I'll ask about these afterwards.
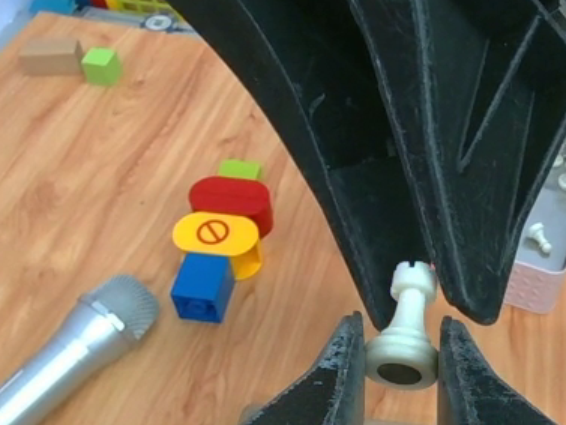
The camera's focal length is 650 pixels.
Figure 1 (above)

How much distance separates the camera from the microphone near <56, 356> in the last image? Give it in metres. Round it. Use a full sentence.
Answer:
The camera sees the microphone near <56, 356> in the last image at a depth of 0.44 m.
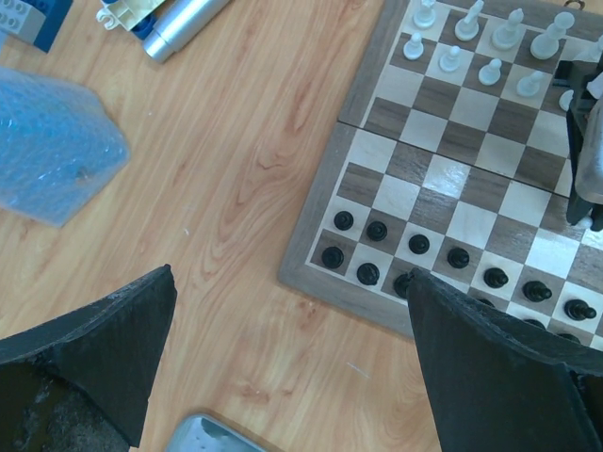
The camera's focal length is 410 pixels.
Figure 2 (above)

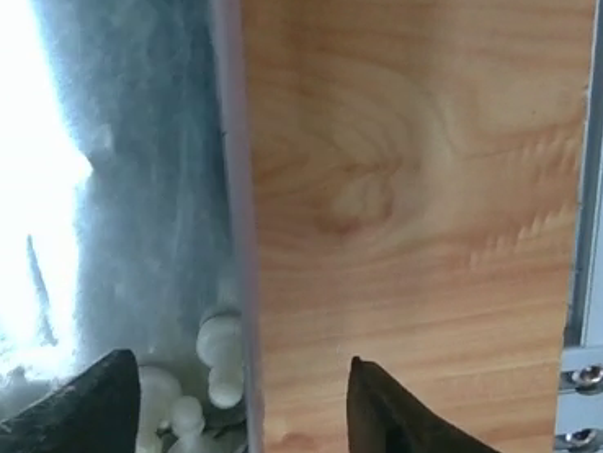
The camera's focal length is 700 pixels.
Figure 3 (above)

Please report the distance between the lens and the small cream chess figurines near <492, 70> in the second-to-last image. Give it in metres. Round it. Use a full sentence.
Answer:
In camera coordinates, the small cream chess figurines near <492, 70> in the second-to-last image has a depth of 0.31 m.
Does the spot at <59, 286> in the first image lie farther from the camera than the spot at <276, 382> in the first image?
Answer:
yes
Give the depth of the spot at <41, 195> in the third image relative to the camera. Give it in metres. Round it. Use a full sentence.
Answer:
Along the camera's viewing axis, the spot at <41, 195> in the third image is 0.17 m out.
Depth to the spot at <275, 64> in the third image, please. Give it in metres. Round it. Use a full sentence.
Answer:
The distance from the camera to the spot at <275, 64> in the third image is 0.16 m.
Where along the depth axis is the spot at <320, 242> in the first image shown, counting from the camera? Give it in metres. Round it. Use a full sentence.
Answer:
The range from the camera to the spot at <320, 242> in the first image shown is 0.53 m.
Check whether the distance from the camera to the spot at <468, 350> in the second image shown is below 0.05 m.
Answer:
no
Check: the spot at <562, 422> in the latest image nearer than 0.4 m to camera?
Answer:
yes
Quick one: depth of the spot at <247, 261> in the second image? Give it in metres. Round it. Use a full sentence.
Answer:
In camera coordinates, the spot at <247, 261> in the second image has a depth of 0.37 m.
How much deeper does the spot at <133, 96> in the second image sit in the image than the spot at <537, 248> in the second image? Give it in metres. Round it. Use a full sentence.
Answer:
Measured from the camera, the spot at <133, 96> in the second image sits behind the spot at <537, 248> in the second image by 0.10 m.
